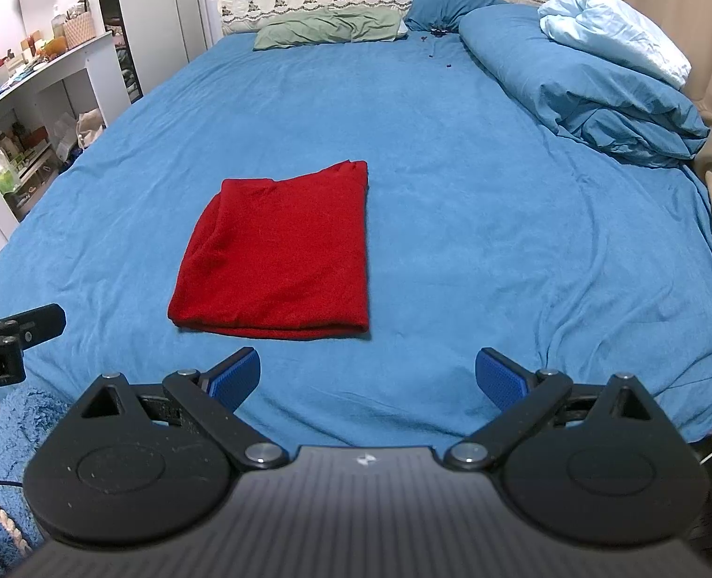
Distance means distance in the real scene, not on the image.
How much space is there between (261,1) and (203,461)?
1944 mm

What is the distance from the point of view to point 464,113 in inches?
28.35

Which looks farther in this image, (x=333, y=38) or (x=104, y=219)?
(x=333, y=38)

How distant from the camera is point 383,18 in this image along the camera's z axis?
4.108ft

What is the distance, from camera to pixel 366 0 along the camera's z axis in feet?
4.126

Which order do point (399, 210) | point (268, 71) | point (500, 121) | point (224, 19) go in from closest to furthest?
point (399, 210), point (500, 121), point (268, 71), point (224, 19)

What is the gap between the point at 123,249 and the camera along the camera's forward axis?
17.70 inches

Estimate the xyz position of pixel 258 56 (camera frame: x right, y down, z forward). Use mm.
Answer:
(-421, -977, 1198)

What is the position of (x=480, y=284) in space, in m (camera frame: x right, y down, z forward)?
(0.142, -0.005, 0.382)

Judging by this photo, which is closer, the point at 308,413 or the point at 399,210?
the point at 308,413

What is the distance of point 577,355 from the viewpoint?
1.012ft

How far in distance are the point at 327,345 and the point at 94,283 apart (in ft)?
1.191

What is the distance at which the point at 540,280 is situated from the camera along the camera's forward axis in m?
0.383

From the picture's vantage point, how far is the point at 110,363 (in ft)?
1.054

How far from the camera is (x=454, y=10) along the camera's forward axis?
116.5 centimetres

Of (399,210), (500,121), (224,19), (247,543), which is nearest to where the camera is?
(247,543)

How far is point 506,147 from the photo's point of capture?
1.991ft

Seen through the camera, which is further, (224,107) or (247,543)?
(224,107)

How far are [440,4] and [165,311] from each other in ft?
5.451

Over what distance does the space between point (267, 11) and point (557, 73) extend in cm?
145.8

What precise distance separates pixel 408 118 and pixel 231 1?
1434 millimetres

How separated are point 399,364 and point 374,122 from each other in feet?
1.851

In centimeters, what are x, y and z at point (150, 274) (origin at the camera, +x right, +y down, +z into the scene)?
(-27.6, -1.8, 41.1)
